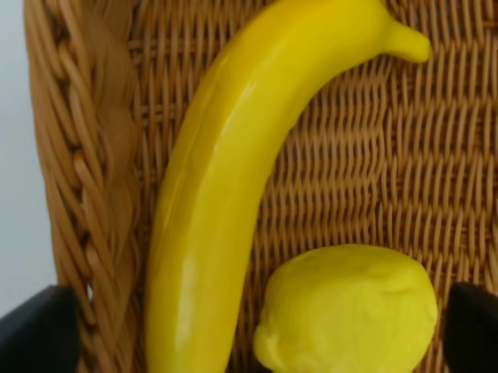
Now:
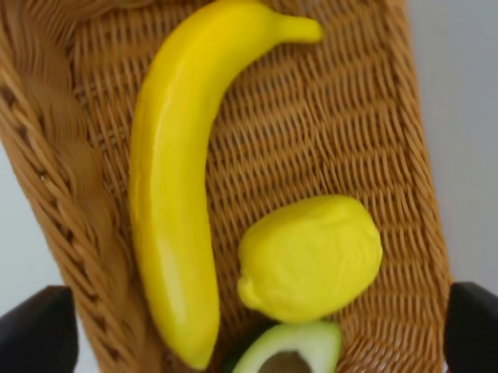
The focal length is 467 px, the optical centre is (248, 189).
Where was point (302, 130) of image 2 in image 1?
[369, 161]
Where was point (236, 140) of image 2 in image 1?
[298, 154]
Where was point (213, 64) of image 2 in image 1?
[313, 59]
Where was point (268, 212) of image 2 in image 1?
[306, 248]
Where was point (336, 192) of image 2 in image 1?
[385, 242]
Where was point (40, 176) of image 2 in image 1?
[70, 150]
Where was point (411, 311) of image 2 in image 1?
out of view
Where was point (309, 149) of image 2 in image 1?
[370, 184]
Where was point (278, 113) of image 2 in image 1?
[350, 133]
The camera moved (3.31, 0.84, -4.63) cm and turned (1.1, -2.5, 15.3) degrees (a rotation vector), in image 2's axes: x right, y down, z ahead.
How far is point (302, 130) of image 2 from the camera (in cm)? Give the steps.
Same point in image 1: (369, 161)
Lens distortion: small
Without the rotation = (369, 161) rotated by (-1.1, 2.5, -15.3) degrees = (380, 136)
Disparity in x = 380 − 302 = 78 px
Pixels from centre = 380 − 248 = 132 px
Depth = (focal length × move right − pixels from centre × move ahead) ÷ disparity = (467 × 3.31 − 132 × (-4.63)) ÷ 78 = (1545.77 − (-611.16)) ÷ 78 = 2156.93 ÷ 78 = 27.7 cm
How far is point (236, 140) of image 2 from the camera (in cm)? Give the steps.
Same point in image 1: (298, 154)
Lens distortion: small
Without the rotation = (298, 154) rotated by (-1.1, 2.5, -15.3) degrees = (308, 148)
Disparity in x = 308 − 236 = 72 px
Pixels from centre = 308 − 248 = 60 px
Depth = (focal length × move right − pixels from centre × move ahead) ÷ disparity = (467 × 3.31 − 60 × (-4.63)) ÷ 72 = (1545.77 − (-277.8)) ÷ 72 = 1823.57 ÷ 72 = 25.3 cm
